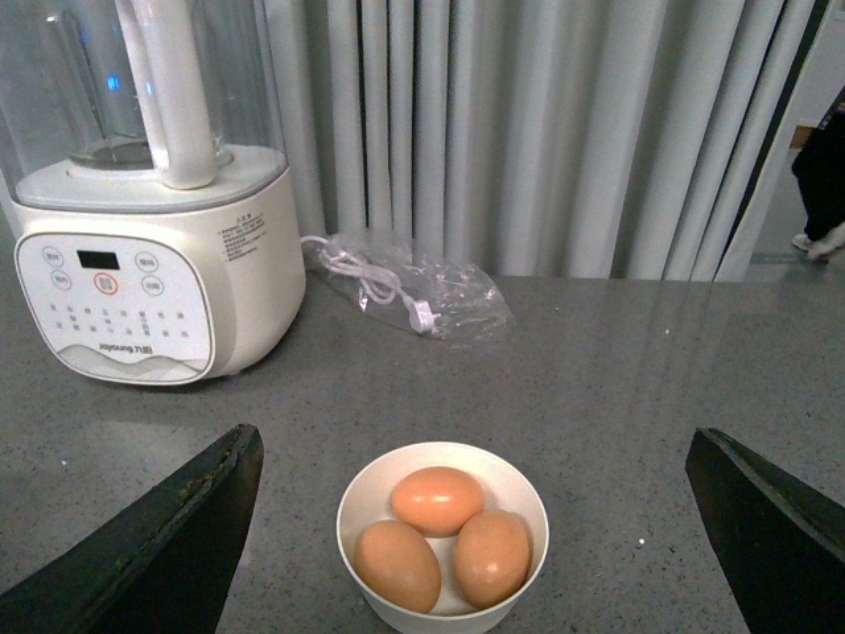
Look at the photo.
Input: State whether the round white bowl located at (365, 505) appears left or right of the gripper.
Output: left
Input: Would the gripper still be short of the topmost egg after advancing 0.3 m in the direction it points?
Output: No.
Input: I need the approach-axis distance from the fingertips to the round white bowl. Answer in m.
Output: Still 0.145 m.
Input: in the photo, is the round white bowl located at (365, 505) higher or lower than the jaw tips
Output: The round white bowl located at (365, 505) is lower in the photo.
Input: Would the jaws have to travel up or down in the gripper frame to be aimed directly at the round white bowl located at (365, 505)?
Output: The gripper should go down.
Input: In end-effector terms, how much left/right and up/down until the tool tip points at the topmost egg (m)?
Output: Adjust 0.001 m left and 0.177 m down.
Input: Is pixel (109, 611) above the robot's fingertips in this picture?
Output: No.
